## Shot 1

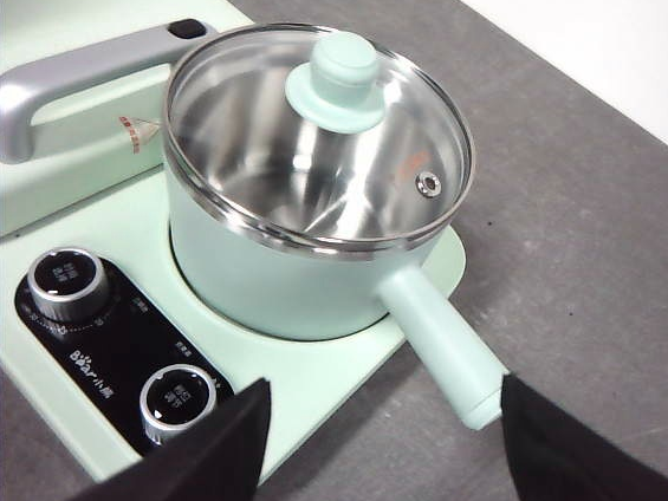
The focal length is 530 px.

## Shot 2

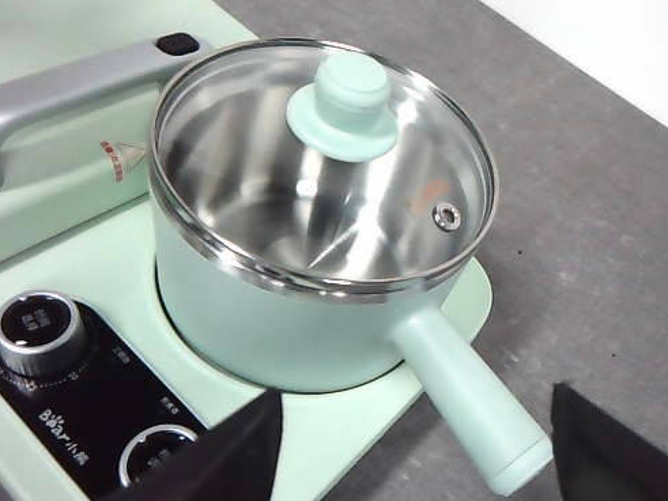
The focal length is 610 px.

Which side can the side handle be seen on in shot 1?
right

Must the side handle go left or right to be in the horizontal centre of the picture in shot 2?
left

